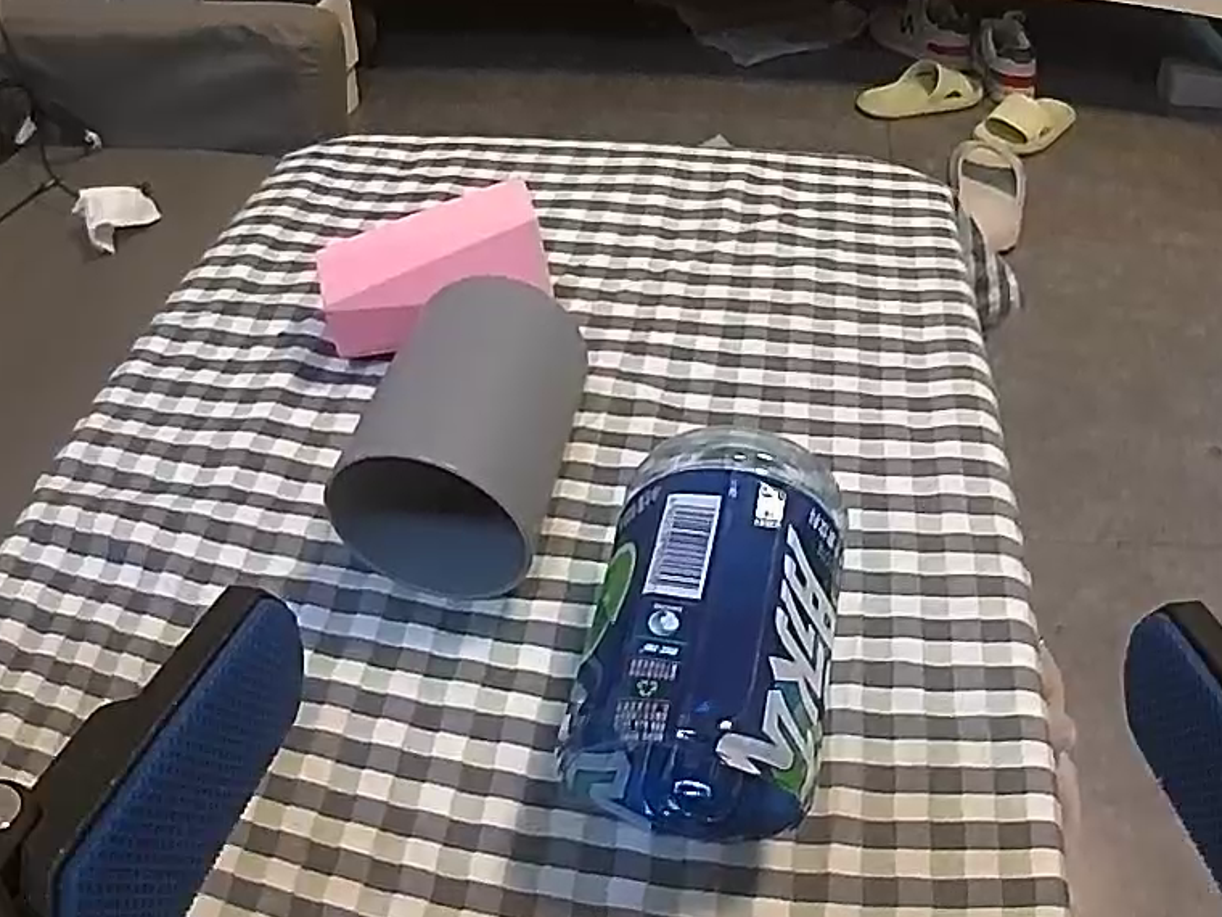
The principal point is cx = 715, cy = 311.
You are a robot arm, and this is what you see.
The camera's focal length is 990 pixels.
Q1. Report x, y, z in centimeters for the grey cup, relative to the camera, with axes x right, y down, z forward.
A1. (-7.6, 1.4, 33.1)

Q2. Along the camera axes (x right, y down, z forward), how far is the blue-labelled bottle from the camera in each direction? Give signed values in centimeters.
A2. (-0.5, 9.7, 22.5)

